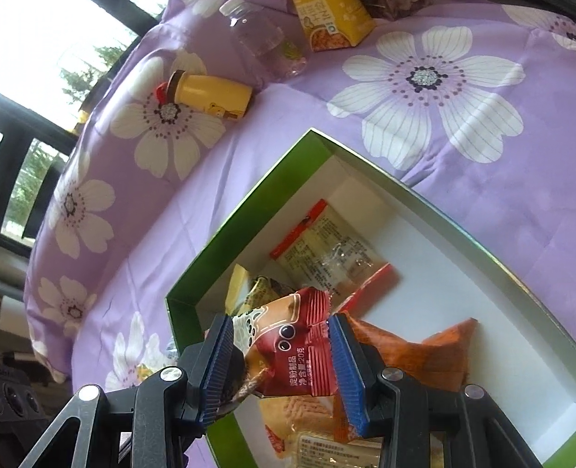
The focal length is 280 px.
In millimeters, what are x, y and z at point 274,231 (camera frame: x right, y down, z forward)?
(-12, -2, 256)

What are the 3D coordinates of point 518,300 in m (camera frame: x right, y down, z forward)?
(0.111, 0.030, 0.100)

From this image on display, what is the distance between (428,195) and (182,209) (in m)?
0.356

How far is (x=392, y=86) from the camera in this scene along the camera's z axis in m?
0.281

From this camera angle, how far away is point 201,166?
0.449 metres

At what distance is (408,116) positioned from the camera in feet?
0.825

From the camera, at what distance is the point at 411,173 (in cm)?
22.5

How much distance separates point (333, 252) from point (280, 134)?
18.9cm

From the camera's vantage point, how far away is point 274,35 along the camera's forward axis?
36.9 cm

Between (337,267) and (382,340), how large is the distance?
89 mm

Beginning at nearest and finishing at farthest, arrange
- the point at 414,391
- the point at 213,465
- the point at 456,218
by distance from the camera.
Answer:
the point at 414,391, the point at 456,218, the point at 213,465

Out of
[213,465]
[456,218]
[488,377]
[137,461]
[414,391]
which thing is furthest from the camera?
[213,465]

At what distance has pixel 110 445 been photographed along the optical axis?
0.174 ft

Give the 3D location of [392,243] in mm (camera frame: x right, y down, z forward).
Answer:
(81, 7, 209)

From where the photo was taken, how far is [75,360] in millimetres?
525

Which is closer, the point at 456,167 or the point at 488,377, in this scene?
the point at 488,377

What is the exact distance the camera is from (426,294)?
0.178 meters

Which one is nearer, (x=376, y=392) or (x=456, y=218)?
(x=376, y=392)

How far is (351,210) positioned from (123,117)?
0.454 meters

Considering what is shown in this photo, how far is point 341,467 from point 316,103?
0.362m

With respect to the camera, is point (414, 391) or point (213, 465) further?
point (213, 465)

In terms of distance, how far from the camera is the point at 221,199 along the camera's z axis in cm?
36.6

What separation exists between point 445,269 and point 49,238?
760 mm
